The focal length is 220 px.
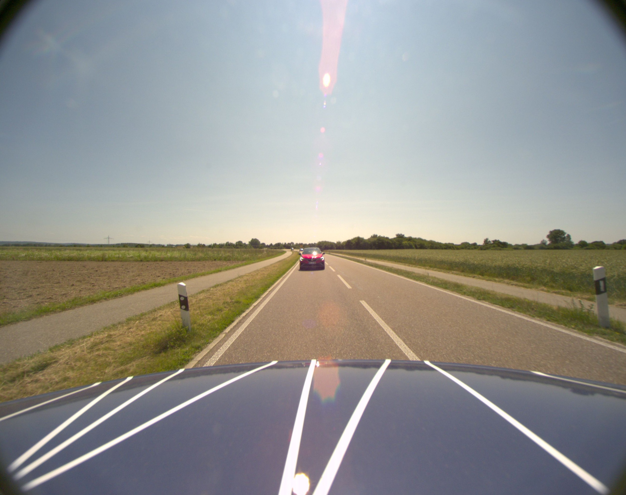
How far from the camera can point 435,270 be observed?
62.8 feet

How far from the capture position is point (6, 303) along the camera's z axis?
28.4 ft

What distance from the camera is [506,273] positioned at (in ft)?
43.5

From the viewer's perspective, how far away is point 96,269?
21.4 metres

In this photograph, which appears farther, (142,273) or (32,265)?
(32,265)

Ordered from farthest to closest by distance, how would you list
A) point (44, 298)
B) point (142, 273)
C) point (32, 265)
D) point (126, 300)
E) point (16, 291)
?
point (32, 265) > point (142, 273) > point (16, 291) > point (44, 298) > point (126, 300)

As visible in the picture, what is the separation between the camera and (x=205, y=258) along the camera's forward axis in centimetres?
3458

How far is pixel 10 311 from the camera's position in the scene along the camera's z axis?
25.2ft

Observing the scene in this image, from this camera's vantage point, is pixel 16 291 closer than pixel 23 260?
Yes

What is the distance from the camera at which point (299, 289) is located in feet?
29.5

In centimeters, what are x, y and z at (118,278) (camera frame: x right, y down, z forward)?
(-1374, 197, 1540)

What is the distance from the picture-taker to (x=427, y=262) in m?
22.8

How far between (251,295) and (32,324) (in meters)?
5.72

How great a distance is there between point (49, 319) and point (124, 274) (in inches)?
515

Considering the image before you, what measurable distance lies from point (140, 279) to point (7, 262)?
28299 mm

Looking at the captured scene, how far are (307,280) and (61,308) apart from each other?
345 inches

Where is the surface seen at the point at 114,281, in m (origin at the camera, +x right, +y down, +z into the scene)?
(-12.57, 2.01, 13.81)

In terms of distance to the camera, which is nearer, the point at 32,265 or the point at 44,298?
the point at 44,298

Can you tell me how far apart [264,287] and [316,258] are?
323 inches

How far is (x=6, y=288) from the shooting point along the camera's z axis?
11283mm

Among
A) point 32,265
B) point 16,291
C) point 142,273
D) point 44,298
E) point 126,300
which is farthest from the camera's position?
point 32,265

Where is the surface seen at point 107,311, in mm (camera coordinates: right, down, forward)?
(-6733, 1984, 7147)

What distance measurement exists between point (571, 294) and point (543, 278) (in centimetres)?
192
